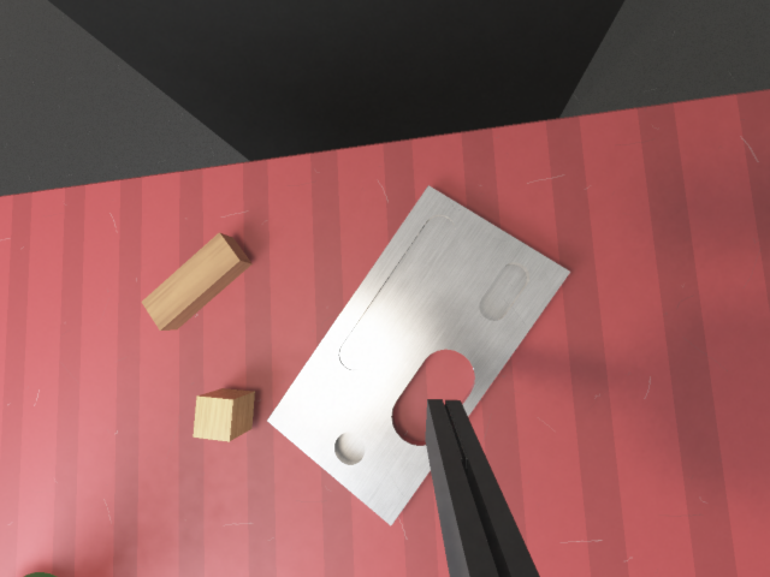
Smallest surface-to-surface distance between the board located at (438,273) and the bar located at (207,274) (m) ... 0.084
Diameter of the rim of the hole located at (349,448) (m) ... 0.022
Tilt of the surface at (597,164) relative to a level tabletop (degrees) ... 0
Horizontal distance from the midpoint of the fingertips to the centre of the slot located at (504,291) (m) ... 0.071
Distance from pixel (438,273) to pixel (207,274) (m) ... 0.171
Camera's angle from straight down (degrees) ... 11
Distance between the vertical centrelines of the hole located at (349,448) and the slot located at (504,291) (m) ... 0.150
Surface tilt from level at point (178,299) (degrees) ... 0
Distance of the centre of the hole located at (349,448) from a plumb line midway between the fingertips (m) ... 0.081
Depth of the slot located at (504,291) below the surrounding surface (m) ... 0.008
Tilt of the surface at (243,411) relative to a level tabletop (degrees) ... 90
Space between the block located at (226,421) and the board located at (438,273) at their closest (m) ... 0.016
